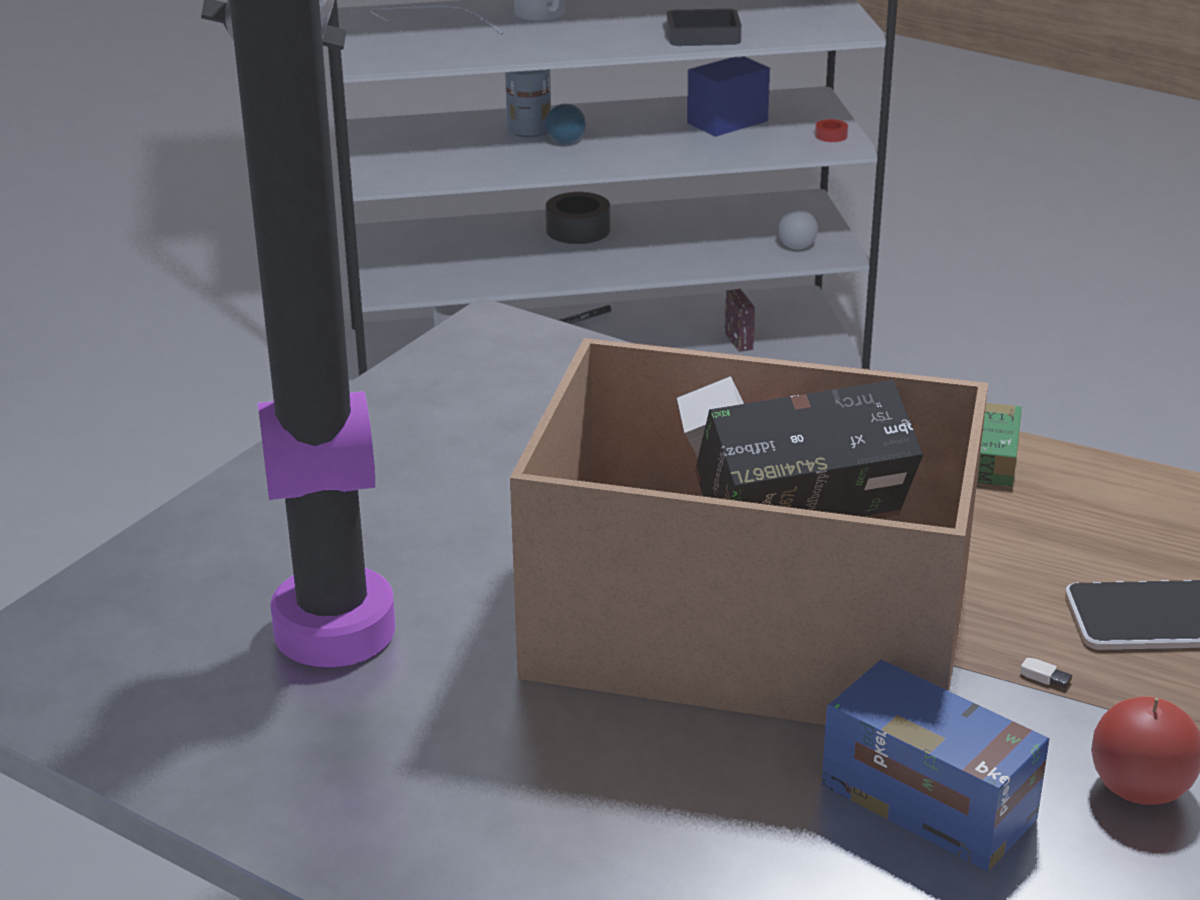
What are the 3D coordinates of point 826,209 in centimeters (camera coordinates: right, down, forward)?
(40.1, -42.6, 340.7)

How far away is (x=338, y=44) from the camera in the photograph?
57.92 inches

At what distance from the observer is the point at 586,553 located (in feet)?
4.259

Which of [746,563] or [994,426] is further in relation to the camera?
[994,426]

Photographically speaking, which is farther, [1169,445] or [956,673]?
[1169,445]

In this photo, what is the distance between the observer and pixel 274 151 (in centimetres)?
115.2

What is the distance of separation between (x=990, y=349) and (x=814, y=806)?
2241 mm

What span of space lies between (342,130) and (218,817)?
6.036ft

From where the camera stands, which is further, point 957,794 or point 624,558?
point 624,558

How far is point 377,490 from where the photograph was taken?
5.195 ft

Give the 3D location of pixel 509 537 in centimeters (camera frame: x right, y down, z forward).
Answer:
(-7.2, 6.9, 152.4)

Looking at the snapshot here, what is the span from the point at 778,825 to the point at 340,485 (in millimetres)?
373

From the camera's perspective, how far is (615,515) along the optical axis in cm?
127.6

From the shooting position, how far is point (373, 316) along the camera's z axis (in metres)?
3.515

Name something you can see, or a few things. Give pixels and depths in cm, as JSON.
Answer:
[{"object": "box", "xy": [934, 763], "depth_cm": 119.5}]

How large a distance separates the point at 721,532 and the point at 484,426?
45.1 centimetres

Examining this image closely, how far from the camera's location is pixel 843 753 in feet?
4.087

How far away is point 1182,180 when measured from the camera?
400.3 centimetres
